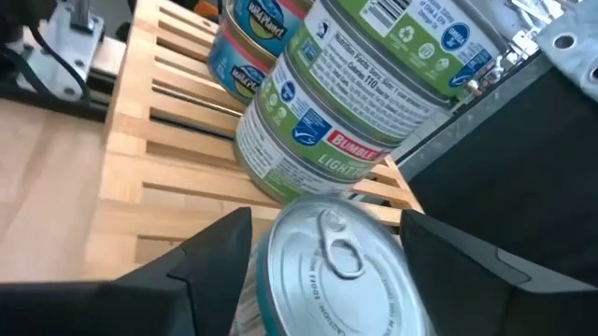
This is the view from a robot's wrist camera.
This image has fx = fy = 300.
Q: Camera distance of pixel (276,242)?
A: 11.5 cm
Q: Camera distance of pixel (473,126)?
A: 104.1 cm
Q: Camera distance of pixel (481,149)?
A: 101.4 cm
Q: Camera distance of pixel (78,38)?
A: 37.4 cm
